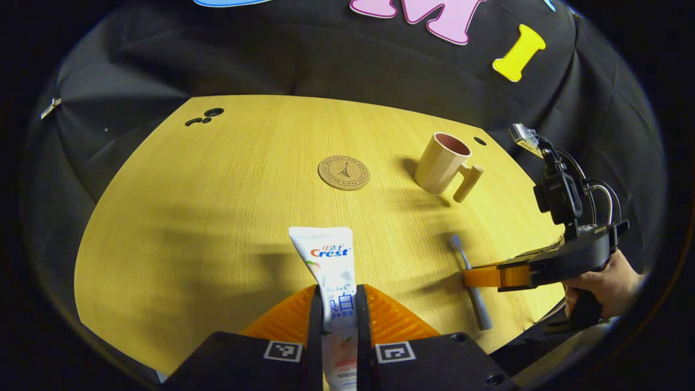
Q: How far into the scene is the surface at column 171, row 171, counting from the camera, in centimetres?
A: Close to 29.0 centimetres.
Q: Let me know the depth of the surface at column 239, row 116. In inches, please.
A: I'd estimate 17.8 inches.
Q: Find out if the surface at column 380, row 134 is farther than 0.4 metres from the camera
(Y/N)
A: Y
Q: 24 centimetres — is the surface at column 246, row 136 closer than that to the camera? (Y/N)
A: N
